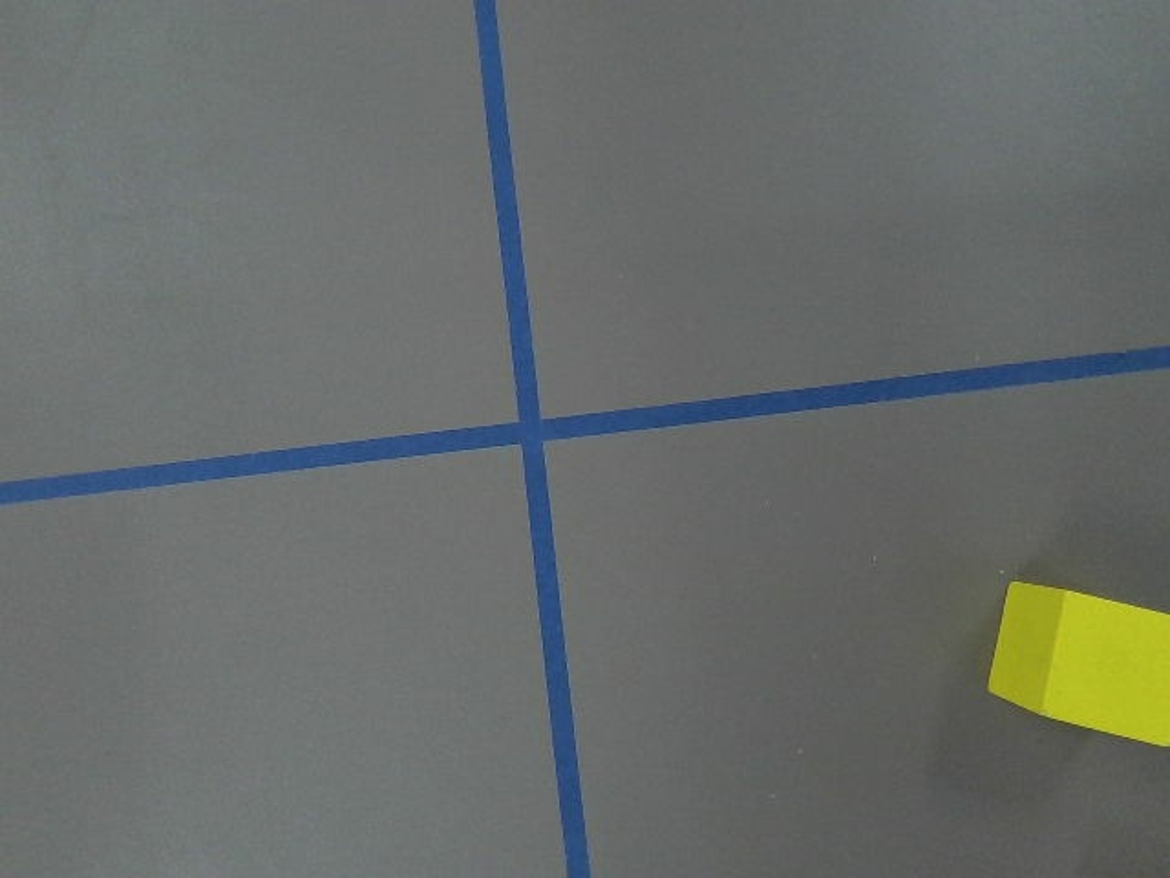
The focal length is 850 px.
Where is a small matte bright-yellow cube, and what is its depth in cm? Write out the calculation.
Location: (1083, 659)
Opposite edges: (1075, 722), (1105, 598)
Apparent size = √((1105 - 1075)² + (722 - 598)²) = 128 px
Physical size ≈ 4.9 cm
Depth = focal length × physical size / apparent size = 850 × 4.9 / 128 = 32.5 cm
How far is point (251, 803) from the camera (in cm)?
38.3
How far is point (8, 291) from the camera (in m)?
0.404
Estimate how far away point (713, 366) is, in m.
0.388
